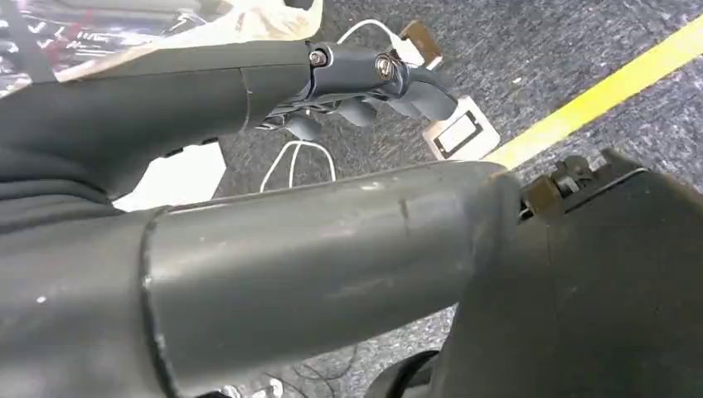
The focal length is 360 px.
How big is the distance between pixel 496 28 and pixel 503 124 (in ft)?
0.57

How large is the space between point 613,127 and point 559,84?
0.10 meters

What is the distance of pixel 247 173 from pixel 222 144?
0.17 metres

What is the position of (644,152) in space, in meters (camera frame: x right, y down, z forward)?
(0.400, -0.067, 0.490)

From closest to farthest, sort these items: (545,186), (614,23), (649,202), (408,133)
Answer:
(649,202) → (545,186) → (614,23) → (408,133)

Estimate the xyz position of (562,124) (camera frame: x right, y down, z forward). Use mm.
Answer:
(322, -120, 554)

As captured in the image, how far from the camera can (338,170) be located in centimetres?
82.9

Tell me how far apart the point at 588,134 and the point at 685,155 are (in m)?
0.12

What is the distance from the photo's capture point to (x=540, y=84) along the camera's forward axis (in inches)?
22.69

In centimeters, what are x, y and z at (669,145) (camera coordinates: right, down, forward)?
(42.2, -7.5, 47.5)

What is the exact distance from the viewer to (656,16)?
0.49 metres

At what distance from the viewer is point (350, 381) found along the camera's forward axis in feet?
2.59

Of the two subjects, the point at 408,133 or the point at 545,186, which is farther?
the point at 408,133

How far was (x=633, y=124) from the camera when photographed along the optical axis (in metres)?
0.50

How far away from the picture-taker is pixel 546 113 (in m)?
0.57

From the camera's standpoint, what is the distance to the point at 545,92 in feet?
1.88

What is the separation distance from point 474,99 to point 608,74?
0.20m

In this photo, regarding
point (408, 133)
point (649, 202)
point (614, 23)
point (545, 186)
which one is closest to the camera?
point (649, 202)

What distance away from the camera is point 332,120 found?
852mm

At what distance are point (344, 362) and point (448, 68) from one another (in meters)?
0.67

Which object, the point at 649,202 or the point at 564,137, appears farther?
the point at 564,137

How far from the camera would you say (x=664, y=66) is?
1.584 ft
